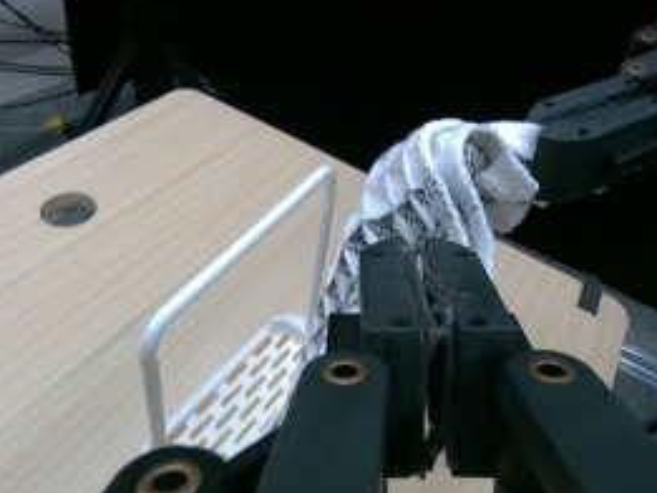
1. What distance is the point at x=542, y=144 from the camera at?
14.6cm.
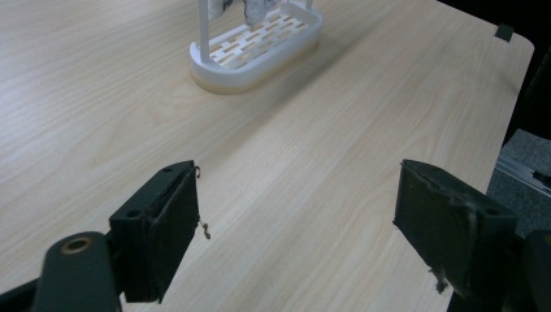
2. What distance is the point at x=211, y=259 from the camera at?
16.8cm.
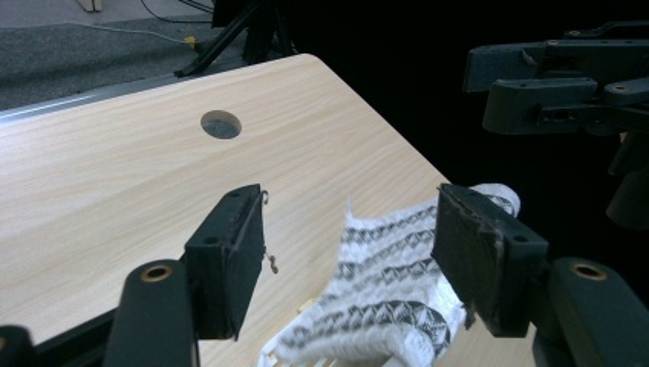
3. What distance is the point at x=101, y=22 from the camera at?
131.1cm.
